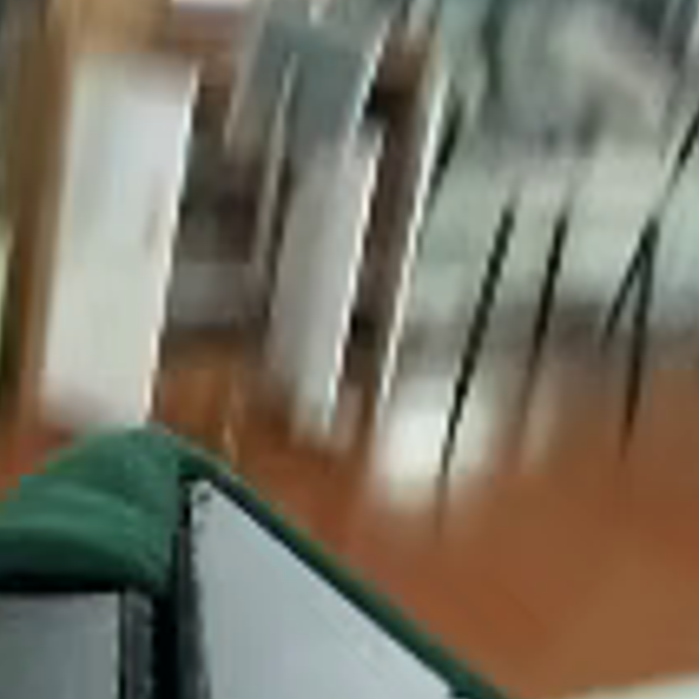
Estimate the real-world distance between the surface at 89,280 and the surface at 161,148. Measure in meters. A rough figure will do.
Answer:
0.2 m
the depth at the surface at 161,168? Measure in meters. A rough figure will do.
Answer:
2.0 m
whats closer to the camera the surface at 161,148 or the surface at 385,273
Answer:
The surface at 161,148
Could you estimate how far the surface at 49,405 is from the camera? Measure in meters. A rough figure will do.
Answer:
2.2 m
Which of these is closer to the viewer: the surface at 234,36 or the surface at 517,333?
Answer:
The surface at 234,36
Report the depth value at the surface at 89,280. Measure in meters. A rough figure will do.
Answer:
2.1 m
